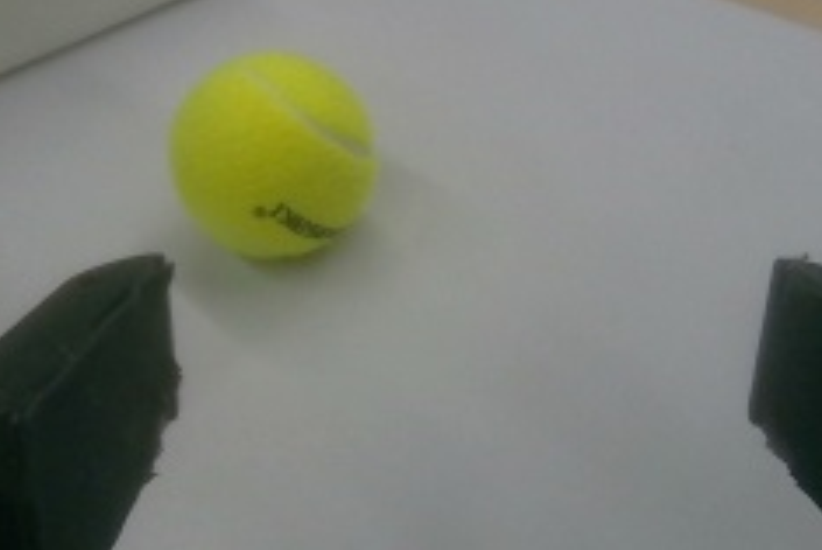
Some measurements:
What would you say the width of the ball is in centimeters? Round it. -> Approximately 6 centimeters
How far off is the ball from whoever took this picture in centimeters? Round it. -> Approximately 22 centimeters
